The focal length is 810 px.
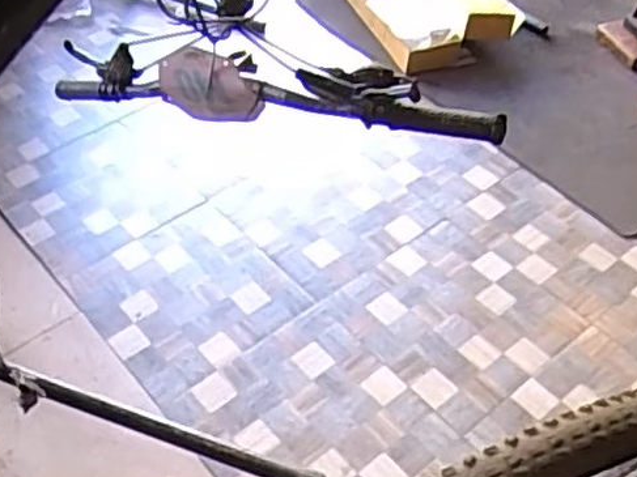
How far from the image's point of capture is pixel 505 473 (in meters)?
0.728

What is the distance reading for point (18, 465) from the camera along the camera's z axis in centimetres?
145.4

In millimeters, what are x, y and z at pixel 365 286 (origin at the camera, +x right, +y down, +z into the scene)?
(98, 102, 1733)

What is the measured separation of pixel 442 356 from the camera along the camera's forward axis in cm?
163.1

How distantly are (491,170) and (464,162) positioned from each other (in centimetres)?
6.3

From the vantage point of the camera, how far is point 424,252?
1802 millimetres

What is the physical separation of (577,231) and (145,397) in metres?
1.004

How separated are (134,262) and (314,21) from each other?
1.004 m

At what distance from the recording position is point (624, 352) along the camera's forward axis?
164.0cm

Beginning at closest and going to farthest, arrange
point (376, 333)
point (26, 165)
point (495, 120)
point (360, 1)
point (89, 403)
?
point (495, 120) < point (89, 403) < point (376, 333) < point (26, 165) < point (360, 1)

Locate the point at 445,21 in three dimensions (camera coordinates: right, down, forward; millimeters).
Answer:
(336, -579, 2159)

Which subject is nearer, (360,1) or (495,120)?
(495,120)

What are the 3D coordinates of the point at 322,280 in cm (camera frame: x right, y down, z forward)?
(0.7, 8.9, 173.6)

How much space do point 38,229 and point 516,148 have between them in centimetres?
114.2

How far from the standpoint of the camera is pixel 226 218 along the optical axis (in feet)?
6.027

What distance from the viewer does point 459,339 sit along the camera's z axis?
165.7 cm

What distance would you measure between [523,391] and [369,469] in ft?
1.137

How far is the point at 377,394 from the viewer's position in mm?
1565

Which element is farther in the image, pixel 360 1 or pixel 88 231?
pixel 360 1

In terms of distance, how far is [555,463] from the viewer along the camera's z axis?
0.740 m

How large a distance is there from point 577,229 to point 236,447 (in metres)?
0.905

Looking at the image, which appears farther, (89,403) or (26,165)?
(26,165)

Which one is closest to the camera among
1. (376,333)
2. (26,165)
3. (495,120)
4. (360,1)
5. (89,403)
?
(495,120)
